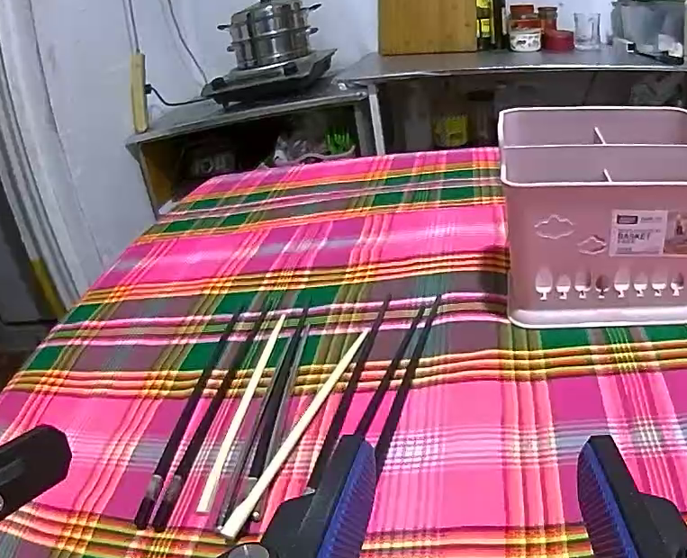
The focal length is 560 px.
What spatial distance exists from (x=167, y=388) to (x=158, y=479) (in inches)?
3.83

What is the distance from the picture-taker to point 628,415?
289 millimetres

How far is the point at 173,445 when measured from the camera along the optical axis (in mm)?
357

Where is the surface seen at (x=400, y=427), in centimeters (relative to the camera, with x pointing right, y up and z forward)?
(3.3, -9.0, 32.6)

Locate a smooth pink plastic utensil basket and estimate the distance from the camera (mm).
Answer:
[606, 231], 336 mm

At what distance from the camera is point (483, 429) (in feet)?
1.012

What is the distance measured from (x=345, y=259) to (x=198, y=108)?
1.343 meters

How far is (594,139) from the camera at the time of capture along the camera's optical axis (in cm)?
39.0

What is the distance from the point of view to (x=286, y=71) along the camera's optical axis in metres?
1.430

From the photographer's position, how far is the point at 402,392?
1.158ft

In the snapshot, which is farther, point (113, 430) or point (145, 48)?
point (145, 48)

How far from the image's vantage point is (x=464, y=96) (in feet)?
5.469

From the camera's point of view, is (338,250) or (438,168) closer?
(338,250)

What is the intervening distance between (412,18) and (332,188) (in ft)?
3.890

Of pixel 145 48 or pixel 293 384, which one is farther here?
pixel 145 48

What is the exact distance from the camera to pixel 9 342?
207.3cm

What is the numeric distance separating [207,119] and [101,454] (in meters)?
1.298

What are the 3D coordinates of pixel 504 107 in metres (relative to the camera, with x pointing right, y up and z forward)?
(0.491, 0.553, 1.652)
